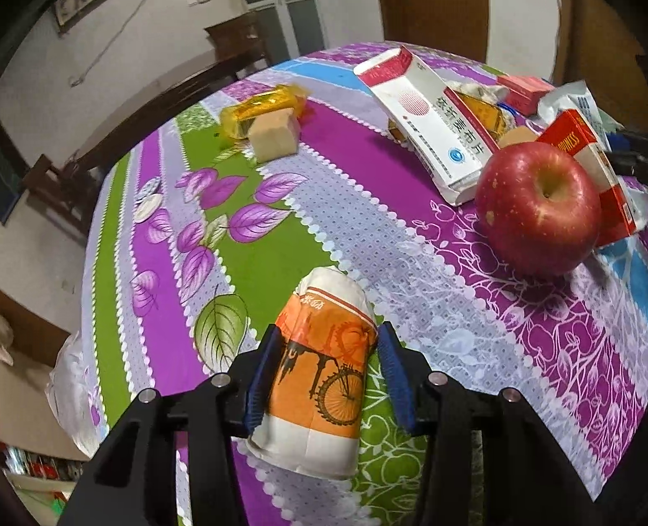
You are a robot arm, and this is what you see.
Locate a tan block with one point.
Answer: 274,135
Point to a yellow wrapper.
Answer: 261,107
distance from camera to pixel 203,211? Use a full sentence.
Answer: The depth of pixel 203,211 is 7.8 in.
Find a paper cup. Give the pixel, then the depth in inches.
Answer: 323,369, 3.6 in
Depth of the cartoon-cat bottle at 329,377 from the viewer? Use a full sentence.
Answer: I don't see the cartoon-cat bottle anywhere in the frame.
